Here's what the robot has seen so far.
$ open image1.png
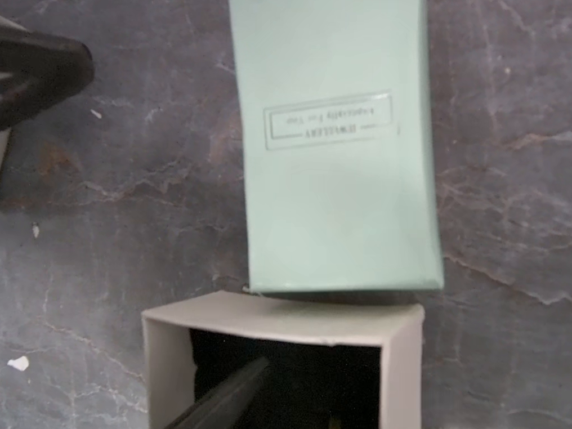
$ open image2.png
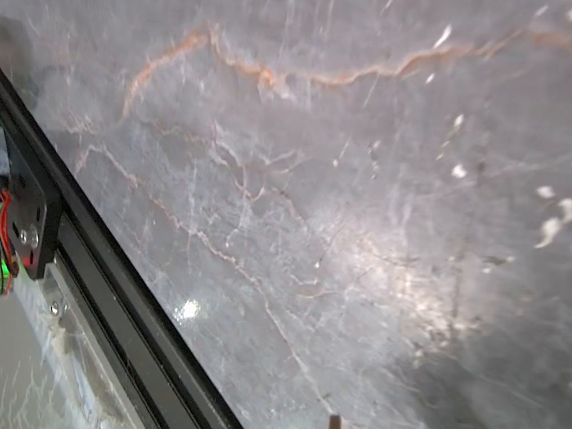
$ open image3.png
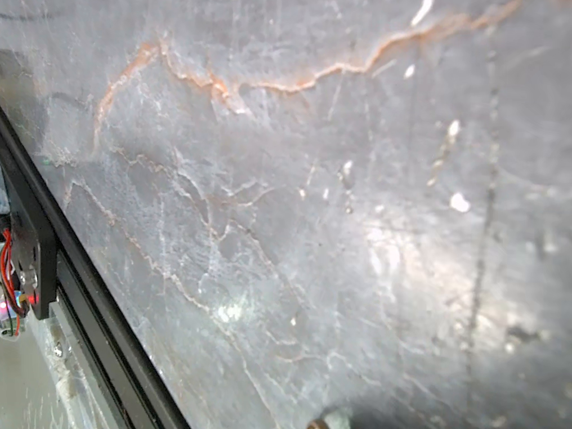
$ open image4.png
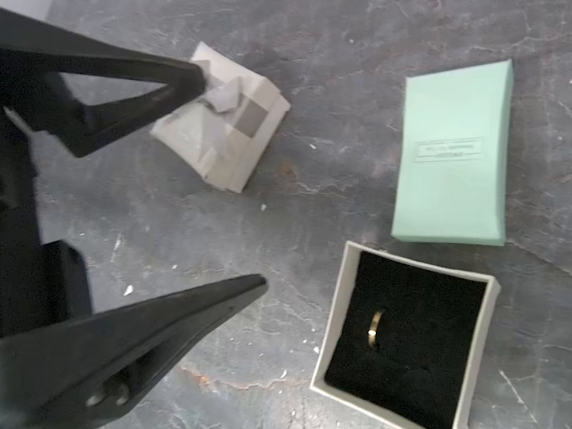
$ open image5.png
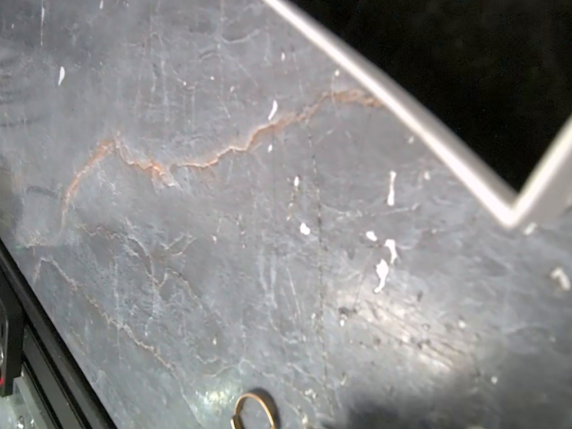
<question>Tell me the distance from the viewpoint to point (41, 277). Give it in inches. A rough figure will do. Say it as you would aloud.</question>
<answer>ten inches</answer>
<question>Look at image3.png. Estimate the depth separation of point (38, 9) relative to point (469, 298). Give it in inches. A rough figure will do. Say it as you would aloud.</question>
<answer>seven inches</answer>
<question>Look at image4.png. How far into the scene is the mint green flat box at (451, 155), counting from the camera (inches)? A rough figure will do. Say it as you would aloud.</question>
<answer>seven inches</answer>
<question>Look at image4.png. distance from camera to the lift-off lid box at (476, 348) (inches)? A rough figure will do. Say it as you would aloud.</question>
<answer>six inches</answer>
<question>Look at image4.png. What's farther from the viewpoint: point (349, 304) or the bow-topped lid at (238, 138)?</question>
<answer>the bow-topped lid at (238, 138)</answer>
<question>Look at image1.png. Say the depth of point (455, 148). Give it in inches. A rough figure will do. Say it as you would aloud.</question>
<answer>four inches</answer>
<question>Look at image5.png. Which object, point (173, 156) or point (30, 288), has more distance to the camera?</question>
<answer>point (30, 288)</answer>
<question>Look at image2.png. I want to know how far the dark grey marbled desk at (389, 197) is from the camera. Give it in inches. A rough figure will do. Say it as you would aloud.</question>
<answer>four inches</answer>
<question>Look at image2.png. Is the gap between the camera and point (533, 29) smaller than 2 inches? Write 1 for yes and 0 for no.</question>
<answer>0</answer>
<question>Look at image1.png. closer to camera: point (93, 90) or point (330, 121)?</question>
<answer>point (330, 121)</answer>
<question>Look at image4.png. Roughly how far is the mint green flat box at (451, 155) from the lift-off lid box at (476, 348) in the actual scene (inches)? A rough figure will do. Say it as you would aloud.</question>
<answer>three inches</answer>
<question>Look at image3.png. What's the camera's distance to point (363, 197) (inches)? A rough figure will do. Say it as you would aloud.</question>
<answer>three inches</answer>
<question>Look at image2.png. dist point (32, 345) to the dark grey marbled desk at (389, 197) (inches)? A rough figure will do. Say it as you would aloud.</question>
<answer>thirteen inches</answer>
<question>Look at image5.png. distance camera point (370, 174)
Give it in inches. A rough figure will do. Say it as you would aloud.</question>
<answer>four inches</answer>
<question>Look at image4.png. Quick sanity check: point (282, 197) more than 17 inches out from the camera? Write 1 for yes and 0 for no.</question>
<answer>0</answer>
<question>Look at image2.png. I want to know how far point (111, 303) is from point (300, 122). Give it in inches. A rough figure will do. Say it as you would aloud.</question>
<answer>seven inches</answer>
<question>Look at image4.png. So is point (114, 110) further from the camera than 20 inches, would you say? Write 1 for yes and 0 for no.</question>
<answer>0</answer>
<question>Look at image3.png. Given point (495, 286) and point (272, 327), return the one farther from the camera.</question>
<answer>point (272, 327)</answer>
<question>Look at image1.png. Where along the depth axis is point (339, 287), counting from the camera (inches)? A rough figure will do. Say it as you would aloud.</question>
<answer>four inches</answer>
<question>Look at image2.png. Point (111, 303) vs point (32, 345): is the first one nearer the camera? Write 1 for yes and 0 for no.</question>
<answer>1</answer>
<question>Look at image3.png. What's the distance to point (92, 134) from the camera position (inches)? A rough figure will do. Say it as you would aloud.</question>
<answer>eight inches</answer>
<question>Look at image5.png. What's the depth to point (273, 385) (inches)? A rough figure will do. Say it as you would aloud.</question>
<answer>five inches</answer>
